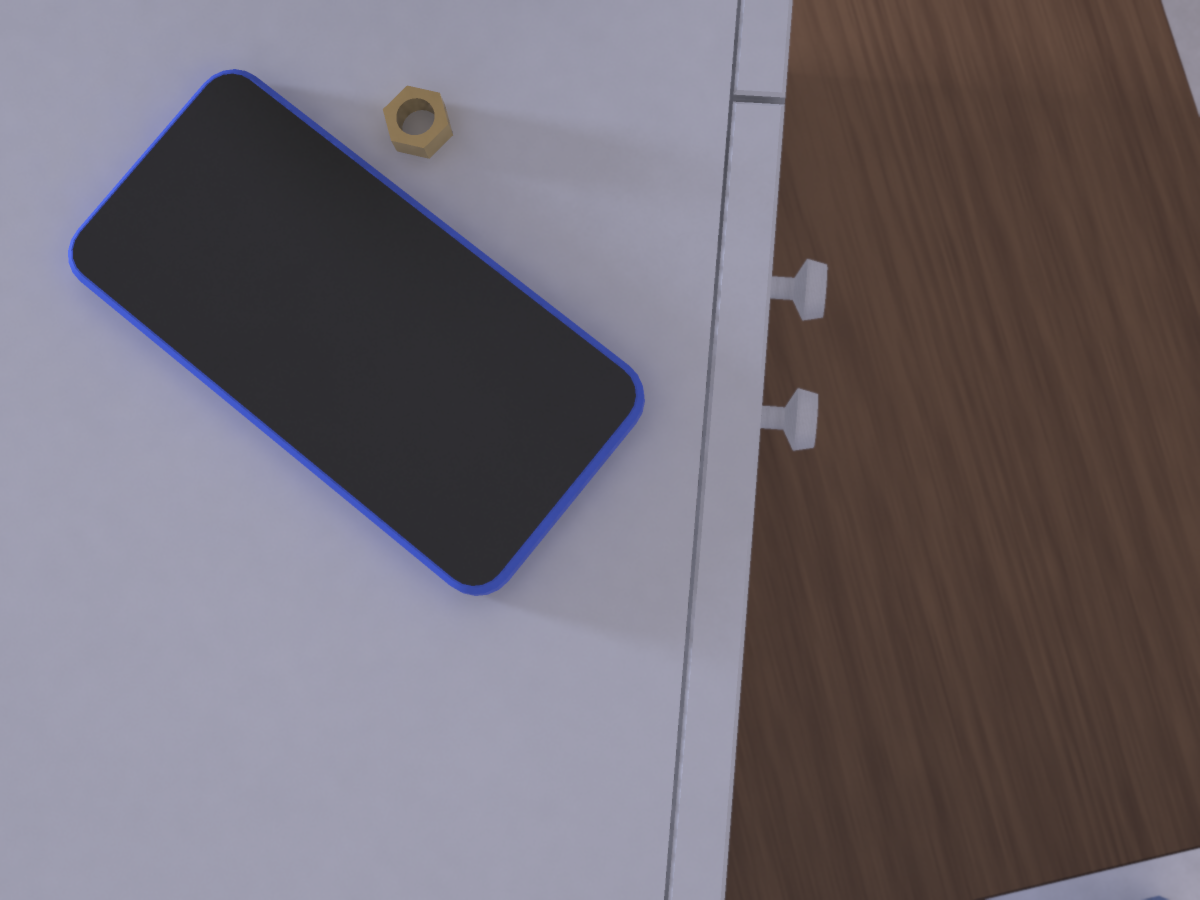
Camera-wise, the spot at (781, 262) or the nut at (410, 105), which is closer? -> nut at (410, 105)
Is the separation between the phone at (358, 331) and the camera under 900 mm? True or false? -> true
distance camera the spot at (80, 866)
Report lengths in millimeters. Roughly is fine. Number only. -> 409
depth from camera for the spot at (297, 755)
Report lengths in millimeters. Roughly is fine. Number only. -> 410
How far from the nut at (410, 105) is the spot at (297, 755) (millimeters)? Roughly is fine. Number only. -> 175
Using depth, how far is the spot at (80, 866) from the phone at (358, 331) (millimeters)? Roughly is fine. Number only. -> 155
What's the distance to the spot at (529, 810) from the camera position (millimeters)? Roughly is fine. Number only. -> 403
